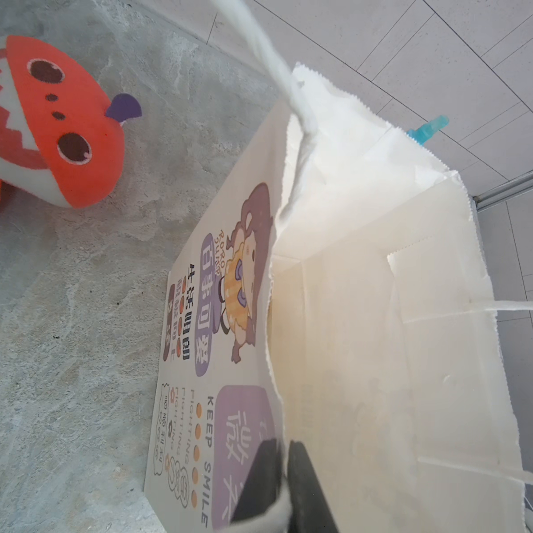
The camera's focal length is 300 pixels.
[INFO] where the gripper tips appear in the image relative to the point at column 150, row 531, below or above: above
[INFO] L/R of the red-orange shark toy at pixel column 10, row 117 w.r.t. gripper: left
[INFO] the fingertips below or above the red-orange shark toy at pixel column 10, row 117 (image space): below
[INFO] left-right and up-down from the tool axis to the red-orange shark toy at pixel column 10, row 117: 19.6 cm left; 9.0 cm up
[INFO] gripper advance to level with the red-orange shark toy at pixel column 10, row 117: 18.7 cm
